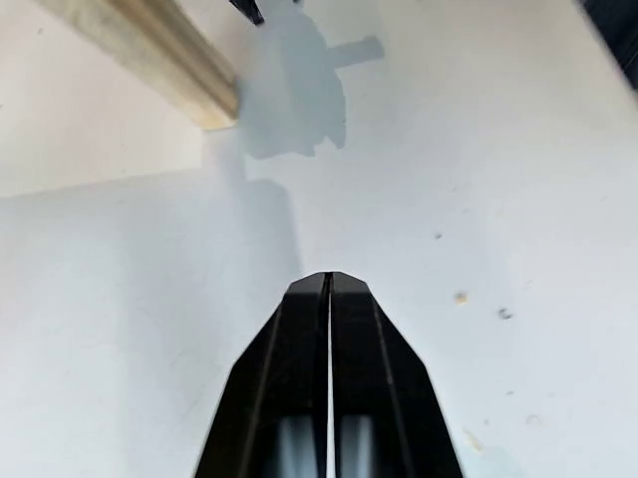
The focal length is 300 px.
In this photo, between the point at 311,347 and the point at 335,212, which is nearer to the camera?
the point at 311,347

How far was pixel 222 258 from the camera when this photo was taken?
0.472ft

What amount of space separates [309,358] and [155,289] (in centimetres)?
11.4

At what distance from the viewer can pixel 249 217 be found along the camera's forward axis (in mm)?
147

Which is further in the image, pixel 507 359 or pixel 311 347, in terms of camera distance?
pixel 507 359

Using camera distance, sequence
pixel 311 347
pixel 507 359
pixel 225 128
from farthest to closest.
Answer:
pixel 225 128 → pixel 507 359 → pixel 311 347

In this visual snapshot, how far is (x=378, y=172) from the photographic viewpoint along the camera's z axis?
146 mm

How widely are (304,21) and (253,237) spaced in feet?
0.423

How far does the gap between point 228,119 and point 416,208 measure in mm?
107

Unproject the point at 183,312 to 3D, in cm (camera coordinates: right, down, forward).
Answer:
(-6.5, 2.4, 14.0)

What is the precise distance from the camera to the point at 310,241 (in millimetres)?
141

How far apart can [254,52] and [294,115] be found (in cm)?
4.8

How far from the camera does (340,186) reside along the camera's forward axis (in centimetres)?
14.6

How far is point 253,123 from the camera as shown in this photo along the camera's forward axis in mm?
160

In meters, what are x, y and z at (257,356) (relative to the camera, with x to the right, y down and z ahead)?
(-0.014, 0.020, 0.064)

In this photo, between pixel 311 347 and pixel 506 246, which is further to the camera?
pixel 506 246

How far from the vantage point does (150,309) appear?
0.142 meters

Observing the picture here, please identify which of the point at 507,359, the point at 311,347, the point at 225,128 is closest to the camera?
the point at 311,347

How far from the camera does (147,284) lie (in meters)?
0.145

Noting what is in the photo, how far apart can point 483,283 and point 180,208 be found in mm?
147

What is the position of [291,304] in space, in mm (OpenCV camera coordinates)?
(-8, 11, 74)

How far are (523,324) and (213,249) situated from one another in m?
0.141

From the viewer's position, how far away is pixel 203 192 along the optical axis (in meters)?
0.153
